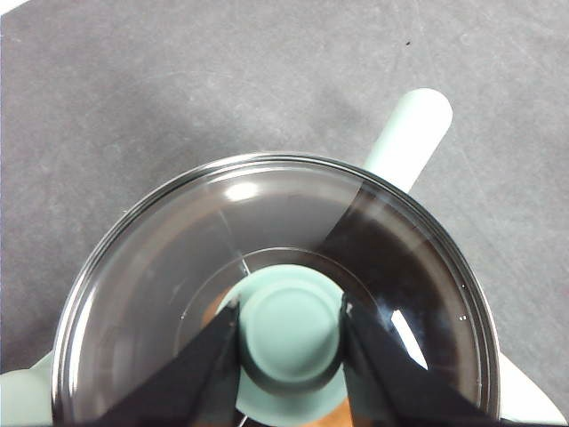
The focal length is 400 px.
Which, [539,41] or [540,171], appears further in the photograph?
[539,41]

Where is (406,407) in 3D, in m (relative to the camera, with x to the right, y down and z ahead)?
(0.020, 0.033, 0.070)

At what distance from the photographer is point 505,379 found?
234mm

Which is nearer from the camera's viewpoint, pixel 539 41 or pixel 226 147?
pixel 226 147

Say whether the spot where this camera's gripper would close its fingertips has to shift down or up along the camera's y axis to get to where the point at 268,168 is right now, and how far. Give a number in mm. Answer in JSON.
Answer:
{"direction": "up", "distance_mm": 51}

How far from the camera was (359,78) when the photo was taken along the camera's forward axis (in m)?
0.380

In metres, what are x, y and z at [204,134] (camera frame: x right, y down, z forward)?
(-0.075, -0.069, 0.352)

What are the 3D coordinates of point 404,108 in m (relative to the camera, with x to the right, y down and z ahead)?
(0.063, -0.058, 0.225)

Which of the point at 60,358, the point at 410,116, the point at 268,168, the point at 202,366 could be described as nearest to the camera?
the point at 202,366

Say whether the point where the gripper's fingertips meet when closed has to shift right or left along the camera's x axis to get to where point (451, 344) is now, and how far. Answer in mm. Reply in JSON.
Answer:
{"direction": "right", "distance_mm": 64}

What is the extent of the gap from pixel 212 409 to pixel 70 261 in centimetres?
26.3

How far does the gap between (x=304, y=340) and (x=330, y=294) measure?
0.052 feet

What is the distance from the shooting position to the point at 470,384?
0.511 ft

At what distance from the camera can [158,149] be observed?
0.344 meters

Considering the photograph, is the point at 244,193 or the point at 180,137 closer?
the point at 244,193

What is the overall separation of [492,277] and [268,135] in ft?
0.707

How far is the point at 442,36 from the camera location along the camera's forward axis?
1.321ft

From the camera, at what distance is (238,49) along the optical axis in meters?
0.388

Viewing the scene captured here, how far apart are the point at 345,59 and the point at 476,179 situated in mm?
165

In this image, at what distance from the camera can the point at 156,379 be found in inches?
3.13

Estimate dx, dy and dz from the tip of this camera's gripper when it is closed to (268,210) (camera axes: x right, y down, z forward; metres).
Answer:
(-0.012, -0.031, 0.072)

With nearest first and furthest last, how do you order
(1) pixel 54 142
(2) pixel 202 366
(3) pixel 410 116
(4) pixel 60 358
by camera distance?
(2) pixel 202 366 → (4) pixel 60 358 → (3) pixel 410 116 → (1) pixel 54 142

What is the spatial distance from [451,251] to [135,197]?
0.250 metres

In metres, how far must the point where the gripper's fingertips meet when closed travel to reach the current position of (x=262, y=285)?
0.013

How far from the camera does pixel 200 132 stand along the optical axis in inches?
13.87

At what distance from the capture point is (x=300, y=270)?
0.415ft

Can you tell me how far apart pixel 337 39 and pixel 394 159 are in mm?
234
